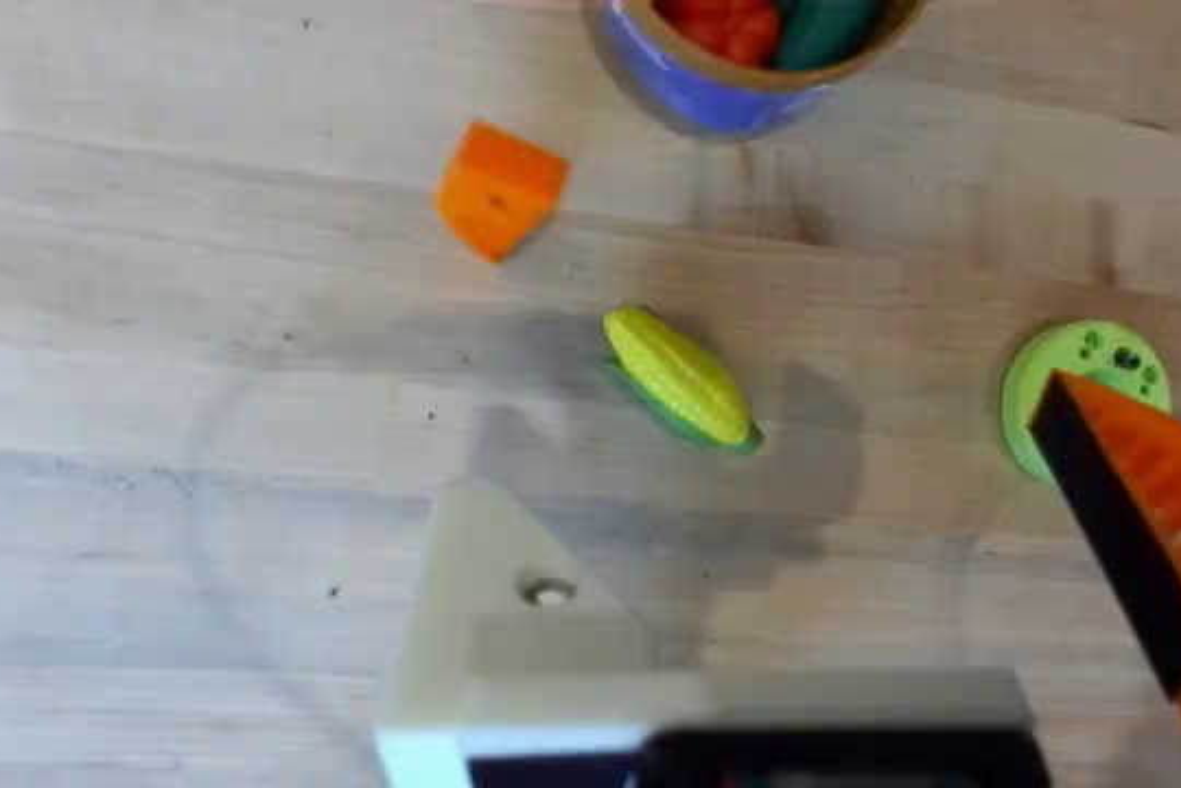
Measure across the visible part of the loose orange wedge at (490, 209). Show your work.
Actual span ≈ 6.7 cm
Edges: (471, 248), (525, 140)
Apparent span = √((525 − 471)² + (248 − 140)²) = 121 px
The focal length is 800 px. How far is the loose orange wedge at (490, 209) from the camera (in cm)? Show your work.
Distance from the camera = focal length × actual span ÷ apparent span = 800 × 6.7 ÷ 121 = 44.3 cm
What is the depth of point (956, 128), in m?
0.513
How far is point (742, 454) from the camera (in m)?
0.477
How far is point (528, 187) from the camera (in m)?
0.428
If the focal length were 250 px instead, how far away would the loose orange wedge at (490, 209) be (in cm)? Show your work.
Distance from the camera = focal length × actual span ÷ apparent span = 250 × 6.7 ÷ 121 = 13.8 cm
